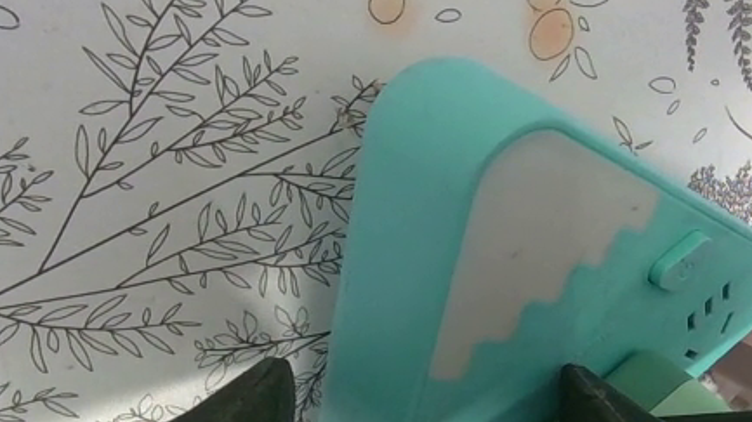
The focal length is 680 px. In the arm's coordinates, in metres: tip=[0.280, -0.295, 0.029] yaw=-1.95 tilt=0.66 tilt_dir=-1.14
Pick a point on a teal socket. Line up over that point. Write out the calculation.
Teal socket: at (546, 271)
Spot straight below the gripper: (422, 375)
Gap right in the picture ~ 0.013 m
Gap up in the picture ~ 0.030 m
Picture right, in the arm's axes = (cos(yaw), sin(yaw)) = (cos(-1.95), sin(-1.95)) = (-0.370, -0.929)
Picture up, in the arm's axes = (-sin(yaw), cos(yaw)) = (0.929, -0.370)
Move = gap right * picture right + gap up * picture up = 0.013 * (-0.370, -0.929) + 0.030 * (0.929, -0.370) = (0.023, -0.023) m
New position = tip + move = (0.280, -0.295) + (0.023, -0.023) = (0.303, -0.318) m
Length of the move = sqrt(0.023**2 + (-0.023)**2) = 0.033 m
Lined up to begin with (within 0.02 m)? 0.033 >= 0.02, so no
